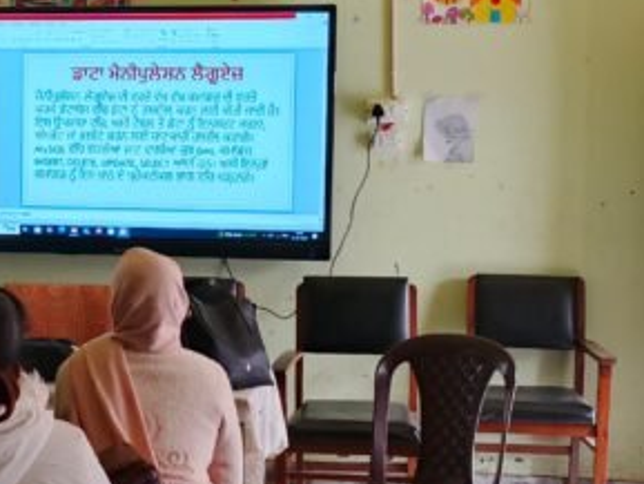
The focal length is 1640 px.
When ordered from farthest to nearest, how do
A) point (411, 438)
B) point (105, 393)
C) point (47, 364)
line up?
point (411, 438) → point (47, 364) → point (105, 393)

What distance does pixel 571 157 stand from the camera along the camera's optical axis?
6009 millimetres

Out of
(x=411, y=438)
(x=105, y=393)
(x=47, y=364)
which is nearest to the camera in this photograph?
(x=105, y=393)

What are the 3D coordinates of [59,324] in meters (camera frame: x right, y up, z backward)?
(-0.94, -0.30, -5.85)

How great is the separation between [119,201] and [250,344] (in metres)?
1.37

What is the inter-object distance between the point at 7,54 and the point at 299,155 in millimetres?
1122

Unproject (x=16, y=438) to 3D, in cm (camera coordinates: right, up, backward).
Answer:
(-44, -28, -233)

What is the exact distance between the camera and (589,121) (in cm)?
600

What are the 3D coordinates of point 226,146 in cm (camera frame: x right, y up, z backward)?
(-34, 34, -589)

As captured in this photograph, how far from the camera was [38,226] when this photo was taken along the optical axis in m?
5.98

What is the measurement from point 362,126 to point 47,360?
85.9 inches

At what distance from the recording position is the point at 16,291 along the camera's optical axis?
231 inches

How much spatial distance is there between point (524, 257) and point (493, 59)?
2.36 ft

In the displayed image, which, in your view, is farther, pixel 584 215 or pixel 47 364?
pixel 584 215

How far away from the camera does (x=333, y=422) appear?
209 inches

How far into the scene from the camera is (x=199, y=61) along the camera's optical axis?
5.86 m

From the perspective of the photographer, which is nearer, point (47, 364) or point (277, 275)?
point (47, 364)

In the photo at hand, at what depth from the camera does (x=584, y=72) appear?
5971mm

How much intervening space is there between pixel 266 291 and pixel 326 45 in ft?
3.08

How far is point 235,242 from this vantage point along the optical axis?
19.4ft

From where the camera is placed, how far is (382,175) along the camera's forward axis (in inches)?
237

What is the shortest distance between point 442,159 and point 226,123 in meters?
0.79

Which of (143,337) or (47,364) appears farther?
(47,364)
